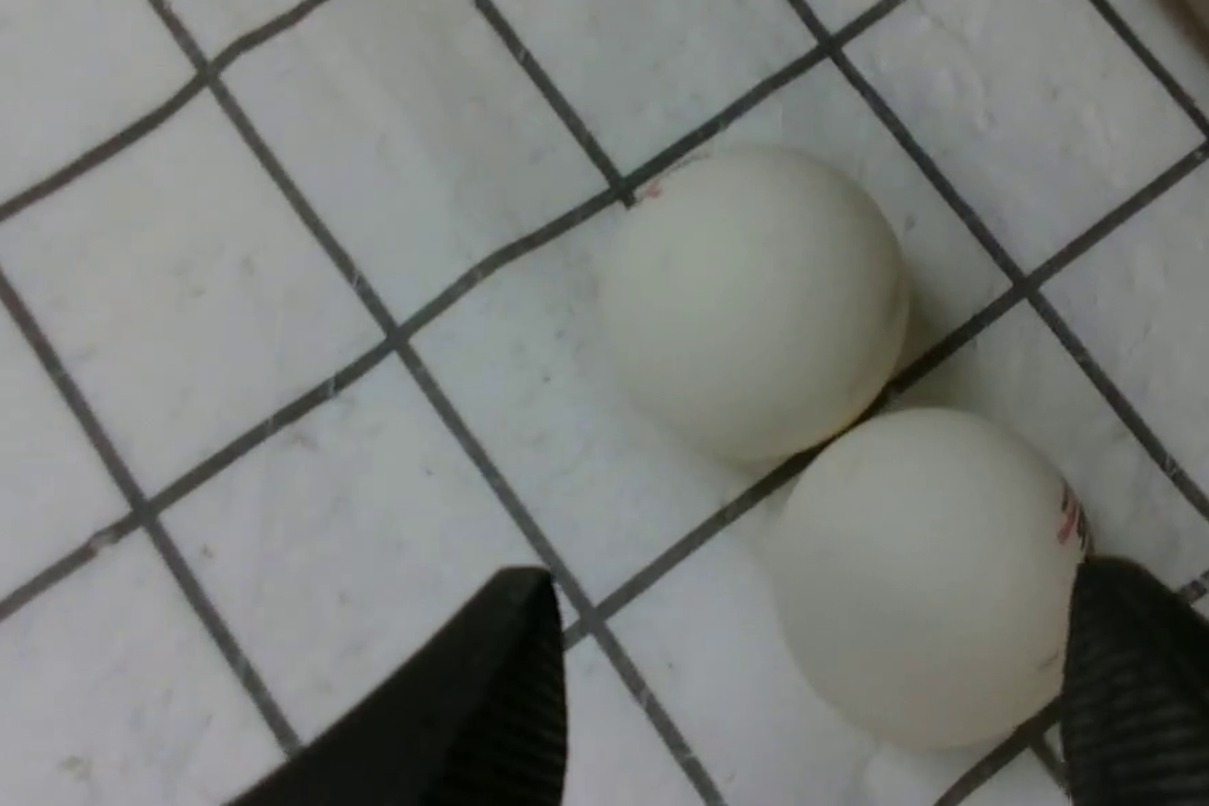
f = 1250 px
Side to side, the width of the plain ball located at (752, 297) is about 3.8cm.
